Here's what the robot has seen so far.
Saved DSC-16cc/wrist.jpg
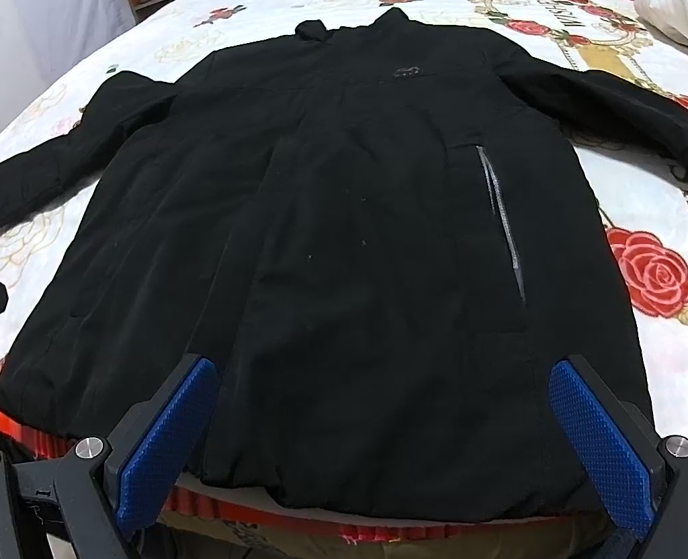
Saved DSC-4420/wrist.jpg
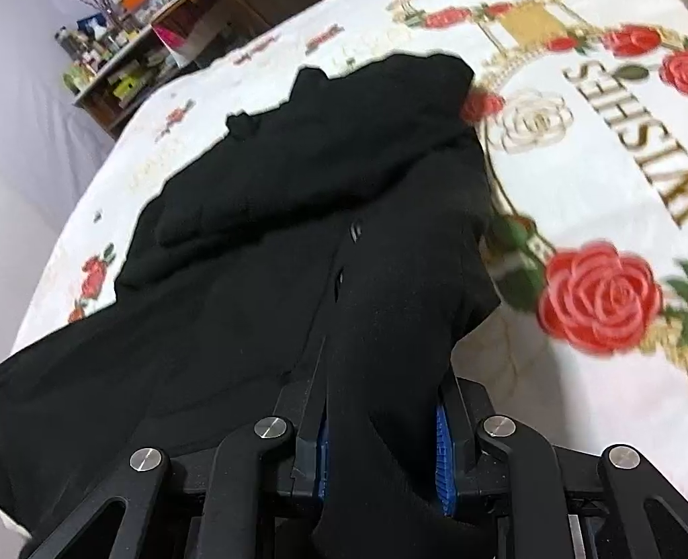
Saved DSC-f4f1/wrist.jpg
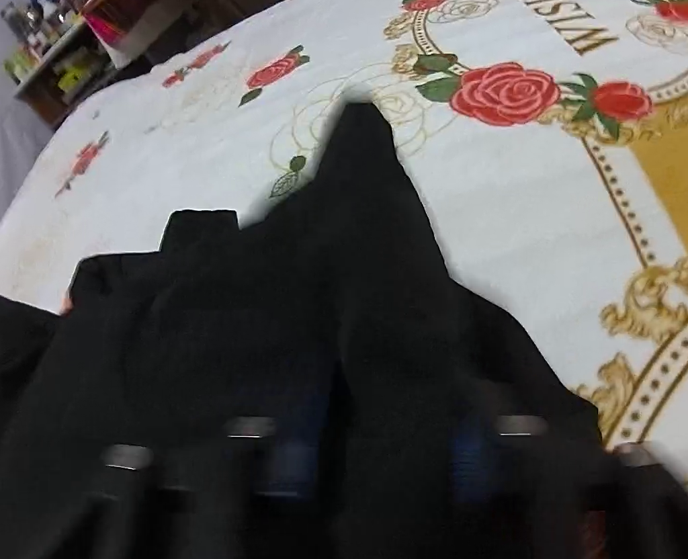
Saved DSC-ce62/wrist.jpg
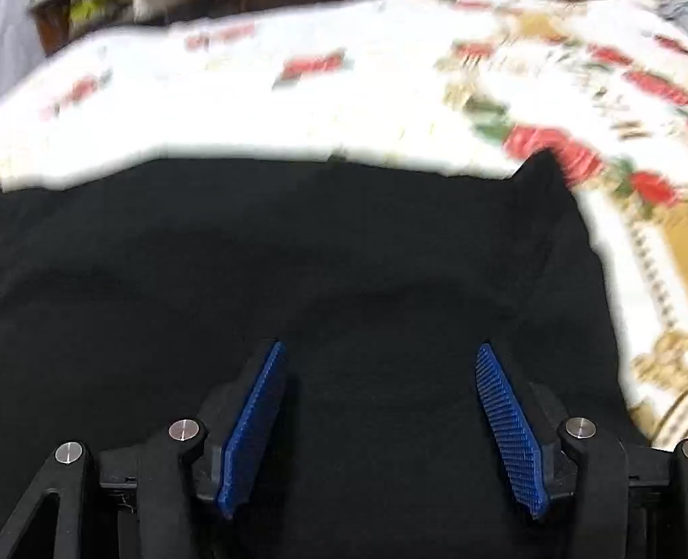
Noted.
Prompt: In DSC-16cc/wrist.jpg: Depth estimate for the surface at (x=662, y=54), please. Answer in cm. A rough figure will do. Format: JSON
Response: {"answer_cm": 52}

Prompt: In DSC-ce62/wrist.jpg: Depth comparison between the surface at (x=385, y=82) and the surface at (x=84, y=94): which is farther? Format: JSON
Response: {"answer": "surface at (x=84, y=94)"}

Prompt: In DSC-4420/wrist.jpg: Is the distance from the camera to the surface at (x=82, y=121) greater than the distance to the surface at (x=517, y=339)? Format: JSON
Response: {"answer": true}

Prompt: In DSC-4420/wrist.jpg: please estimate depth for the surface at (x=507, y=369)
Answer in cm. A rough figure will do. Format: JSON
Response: {"answer_cm": 27}

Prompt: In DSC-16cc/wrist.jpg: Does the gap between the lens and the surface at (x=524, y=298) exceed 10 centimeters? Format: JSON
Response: {"answer": true}

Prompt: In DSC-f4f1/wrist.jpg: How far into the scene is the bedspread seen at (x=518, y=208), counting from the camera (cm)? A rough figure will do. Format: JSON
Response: {"answer_cm": 24}

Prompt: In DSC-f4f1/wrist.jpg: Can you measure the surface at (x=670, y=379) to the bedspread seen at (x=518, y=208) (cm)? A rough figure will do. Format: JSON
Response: {"answer_cm": 14}

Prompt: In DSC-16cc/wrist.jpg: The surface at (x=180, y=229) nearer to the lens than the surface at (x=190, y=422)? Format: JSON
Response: {"answer": false}

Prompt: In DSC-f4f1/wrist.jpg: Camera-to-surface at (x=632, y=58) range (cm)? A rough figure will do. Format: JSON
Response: {"answer_cm": 26}

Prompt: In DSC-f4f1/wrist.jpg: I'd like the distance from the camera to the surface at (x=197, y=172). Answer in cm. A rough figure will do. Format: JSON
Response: {"answer_cm": 45}

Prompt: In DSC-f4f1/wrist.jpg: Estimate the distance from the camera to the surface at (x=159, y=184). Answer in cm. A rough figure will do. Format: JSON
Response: {"answer_cm": 48}

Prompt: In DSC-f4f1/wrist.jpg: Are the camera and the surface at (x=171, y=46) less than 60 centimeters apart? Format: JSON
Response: {"answer": false}

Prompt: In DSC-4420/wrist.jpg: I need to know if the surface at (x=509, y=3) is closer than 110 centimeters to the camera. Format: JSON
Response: {"answer": true}

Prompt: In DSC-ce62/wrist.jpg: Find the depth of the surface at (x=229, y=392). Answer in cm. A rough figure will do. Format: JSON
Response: {"answer_cm": 9}

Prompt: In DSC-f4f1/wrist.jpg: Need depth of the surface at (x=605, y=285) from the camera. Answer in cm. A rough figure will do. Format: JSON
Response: {"answer_cm": 20}

